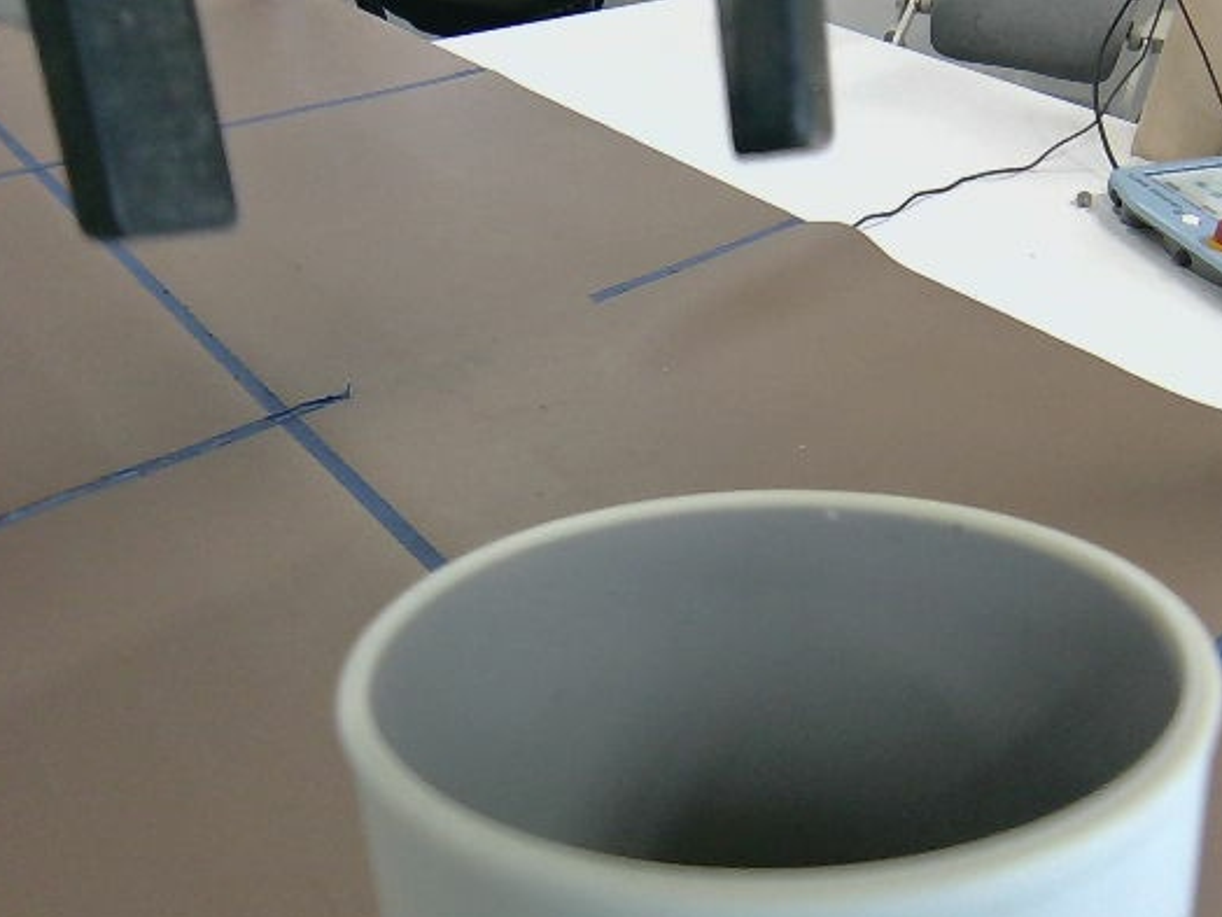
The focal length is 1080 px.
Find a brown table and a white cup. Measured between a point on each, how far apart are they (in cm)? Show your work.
Brown table: pixel (150, 691), depth ~ 42.1 cm
White cup: pixel (782, 906), depth ~ 7.8 cm
Offset in the image plane ~ 20.9 cm
Depth offset = 42.1 - 7.8 = 34.3 cm
Distance = sqrt(offset in the image plane**2 + depth offset**2) = sqrt(20.9**2 + 34.3**2) = 40.2 cm
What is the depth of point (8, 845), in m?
0.36
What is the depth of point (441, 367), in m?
0.61
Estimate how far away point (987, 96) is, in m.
1.31
